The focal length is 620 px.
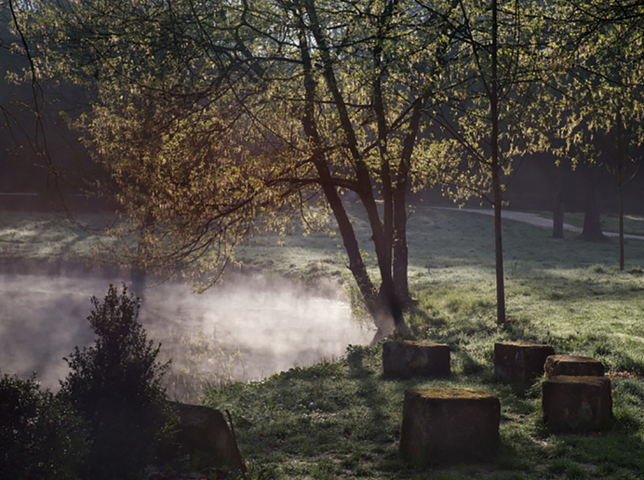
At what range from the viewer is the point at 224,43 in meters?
12.9

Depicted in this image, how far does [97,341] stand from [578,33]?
28.7 ft

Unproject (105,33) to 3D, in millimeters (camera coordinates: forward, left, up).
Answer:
(10116, 3596, 3426)

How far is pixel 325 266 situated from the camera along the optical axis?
22.9m

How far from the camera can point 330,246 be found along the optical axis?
2879 centimetres

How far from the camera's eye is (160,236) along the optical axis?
41.4ft

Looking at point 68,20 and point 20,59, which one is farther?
point 20,59

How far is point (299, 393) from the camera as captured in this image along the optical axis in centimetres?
904

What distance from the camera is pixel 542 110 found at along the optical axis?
11.9 meters

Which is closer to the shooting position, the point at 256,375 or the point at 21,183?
the point at 256,375

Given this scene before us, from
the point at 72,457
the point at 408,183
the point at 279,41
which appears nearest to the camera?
the point at 72,457

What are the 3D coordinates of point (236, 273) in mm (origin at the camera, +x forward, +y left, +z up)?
(23158, 3215, -1246)

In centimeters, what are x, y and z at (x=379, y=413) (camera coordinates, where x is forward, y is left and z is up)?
(766, -71, -215)

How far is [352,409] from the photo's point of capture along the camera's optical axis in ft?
26.0

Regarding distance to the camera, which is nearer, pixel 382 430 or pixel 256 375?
pixel 382 430

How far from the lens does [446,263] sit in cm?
2423

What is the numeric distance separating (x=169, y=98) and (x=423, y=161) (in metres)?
5.92

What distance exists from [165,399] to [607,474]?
3.96 meters

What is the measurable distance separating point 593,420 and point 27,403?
520cm

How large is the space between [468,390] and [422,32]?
22.5 feet

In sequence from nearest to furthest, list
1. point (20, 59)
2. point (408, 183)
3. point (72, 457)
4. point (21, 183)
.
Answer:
point (72, 457), point (408, 183), point (20, 59), point (21, 183)

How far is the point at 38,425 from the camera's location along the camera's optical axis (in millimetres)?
4566

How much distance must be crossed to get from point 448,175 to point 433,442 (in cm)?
909
